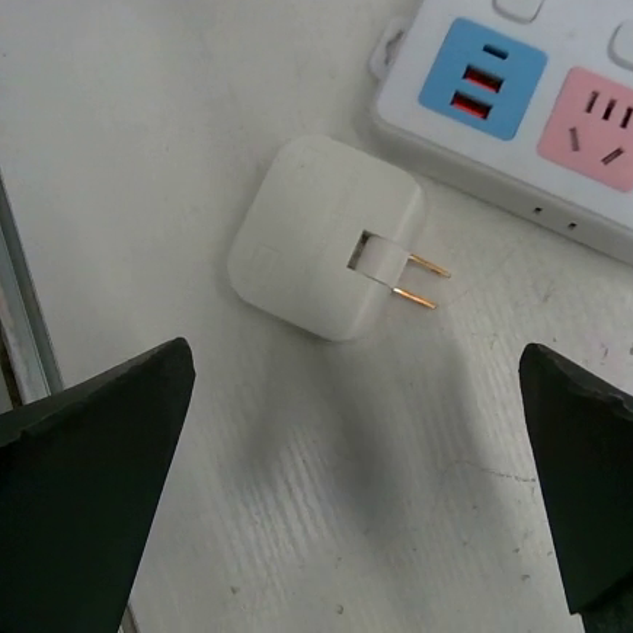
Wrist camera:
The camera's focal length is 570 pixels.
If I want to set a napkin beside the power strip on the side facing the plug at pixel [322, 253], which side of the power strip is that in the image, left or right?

left

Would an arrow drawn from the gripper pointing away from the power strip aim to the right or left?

left

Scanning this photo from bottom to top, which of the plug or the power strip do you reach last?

the power strip

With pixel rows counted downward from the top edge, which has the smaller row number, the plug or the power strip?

the power strip

